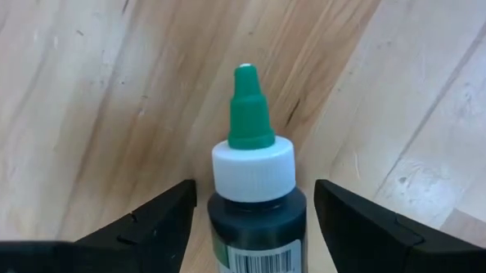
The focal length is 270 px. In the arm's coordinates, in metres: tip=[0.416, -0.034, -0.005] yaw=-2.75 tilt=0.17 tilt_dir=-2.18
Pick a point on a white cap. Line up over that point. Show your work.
White cap: pixel (254, 172)
Where the gripper would land: (256, 193)
Error right in the image: about -0.007 m
Error up in the image: about 0.019 m
Image right, in the arm's axes = (cos(yaw), sin(yaw)) = (cos(-2.75), sin(-2.75)) = (-0.924, -0.382)
Image up, in the arm's axes = (-sin(yaw), cos(yaw)) = (0.382, -0.924)
Move = error right * image right + error up * image up = -0.007 * (-0.924, -0.382) + 0.019 * (0.382, -0.924) = (0.014, -0.015) m
New position = tip + move = (0.416, -0.034) + (0.014, -0.015) = (0.430, -0.049) m
Distance to move = sqrt(0.014^2 + (-0.015)^2) = 0.021 m
Lined up before moving (within 0.02 m)? 0.021 >= 0.02, so no
